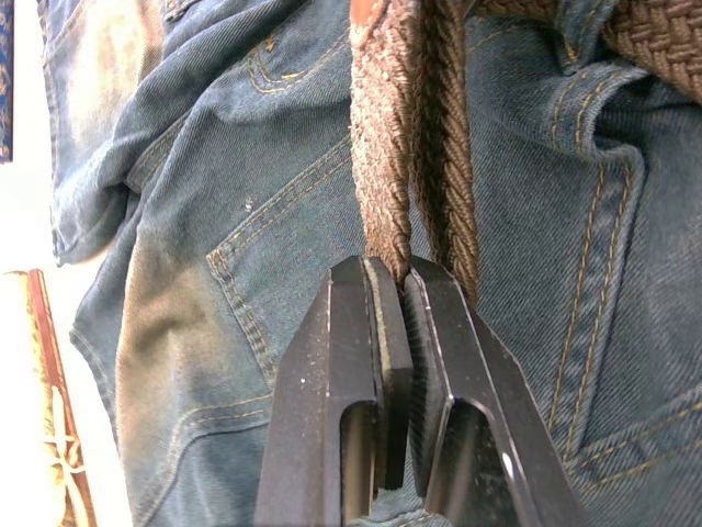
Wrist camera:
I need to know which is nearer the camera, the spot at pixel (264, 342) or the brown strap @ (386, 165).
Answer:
The brown strap @ (386, 165).
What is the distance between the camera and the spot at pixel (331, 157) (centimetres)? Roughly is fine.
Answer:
About 19 cm.
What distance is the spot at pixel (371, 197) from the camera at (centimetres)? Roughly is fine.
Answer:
About 9 cm.
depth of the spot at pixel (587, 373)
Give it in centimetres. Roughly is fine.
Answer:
About 13 cm.
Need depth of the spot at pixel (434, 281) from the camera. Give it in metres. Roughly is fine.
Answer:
About 0.08 m.
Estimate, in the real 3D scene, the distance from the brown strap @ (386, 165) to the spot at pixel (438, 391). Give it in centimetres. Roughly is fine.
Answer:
About 4 cm.
